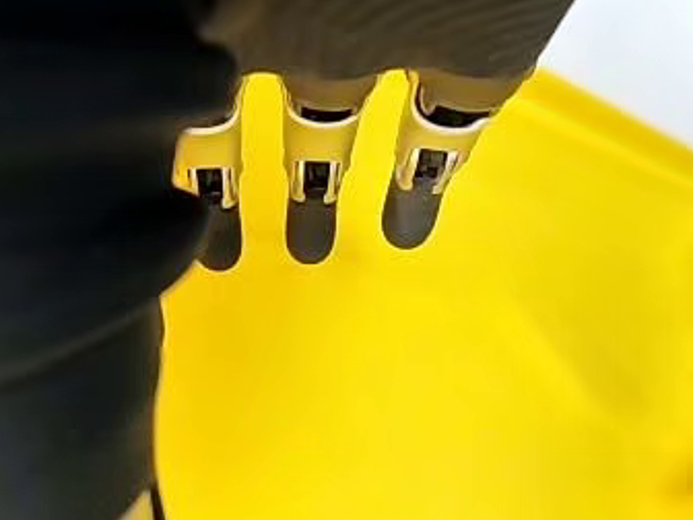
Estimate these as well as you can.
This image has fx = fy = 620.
> Work out how far pixel <221, 252> is from the camera's viewpoint. Use cm.
Around 16.7 cm.
> Estimate the distance from the camera to pixel <640, 469>. Use cm.
Around 28.3 cm.
> For this image, determine the depth of pixel <628, 421>. Use cm.
Around 29.0 cm.
> What distance is pixel <458, 48> from the camera at? Use cm.
Around 8.7 cm.
> In three-dimensional space, how far apart are pixel <628, 421> and pixel <640, 469>? Use cm.
Around 2.0 cm.
> So how far away from us is pixel <590, 405> in this picture? Use cm.
Around 28.6 cm.
> Estimate depth: pixel <646, 368>. Use cm.
Around 29.6 cm.
> Estimate the distance from the camera to pixel <508, 333>. Use cm.
Around 27.4 cm.
